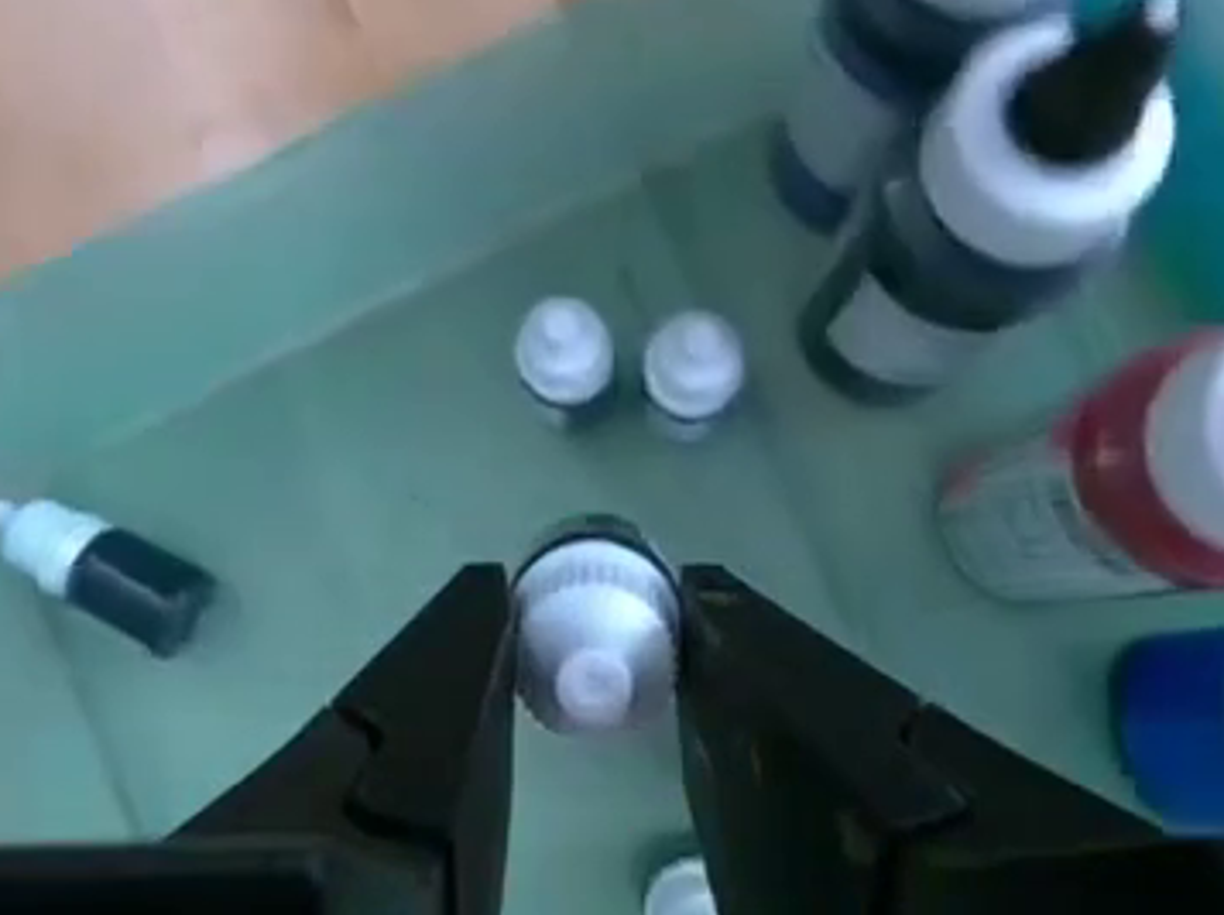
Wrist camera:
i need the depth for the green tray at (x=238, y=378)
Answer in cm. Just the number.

24.2

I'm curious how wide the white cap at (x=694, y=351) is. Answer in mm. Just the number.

16

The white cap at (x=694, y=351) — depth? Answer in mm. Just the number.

188

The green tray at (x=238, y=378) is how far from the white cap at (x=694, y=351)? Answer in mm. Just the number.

105

